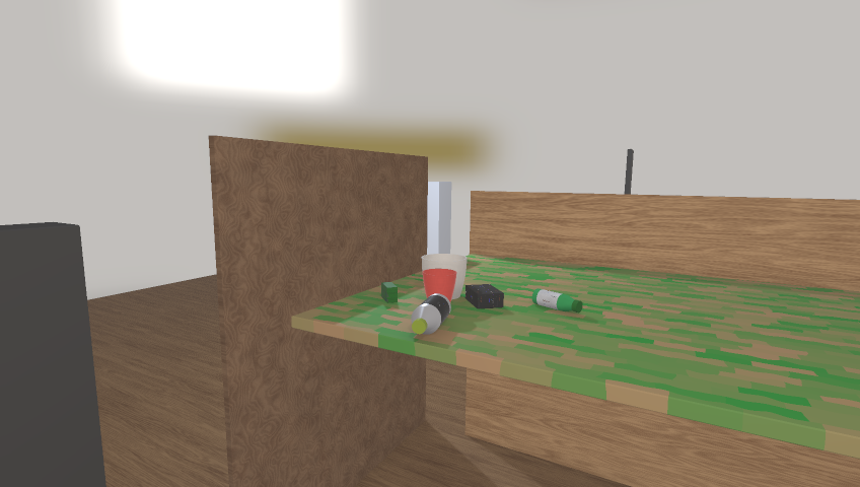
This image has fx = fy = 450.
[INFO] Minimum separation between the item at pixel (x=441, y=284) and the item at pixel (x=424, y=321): 66 millimeters
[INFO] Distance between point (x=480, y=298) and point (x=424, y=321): 276 millimeters
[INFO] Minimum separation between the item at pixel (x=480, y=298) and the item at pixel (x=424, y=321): 123 millimeters
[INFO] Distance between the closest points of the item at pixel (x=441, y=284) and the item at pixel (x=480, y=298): 54 millimeters
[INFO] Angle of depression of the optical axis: 8°
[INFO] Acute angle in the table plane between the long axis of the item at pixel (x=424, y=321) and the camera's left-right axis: 74°
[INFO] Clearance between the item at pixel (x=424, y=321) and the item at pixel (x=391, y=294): 158 millimeters
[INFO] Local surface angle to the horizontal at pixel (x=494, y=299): 90°
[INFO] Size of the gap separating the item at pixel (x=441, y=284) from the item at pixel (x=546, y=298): 213 millimeters
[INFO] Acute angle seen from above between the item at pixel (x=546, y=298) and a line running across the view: 50°
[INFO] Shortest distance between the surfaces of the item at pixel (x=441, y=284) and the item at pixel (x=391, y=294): 80 millimeters
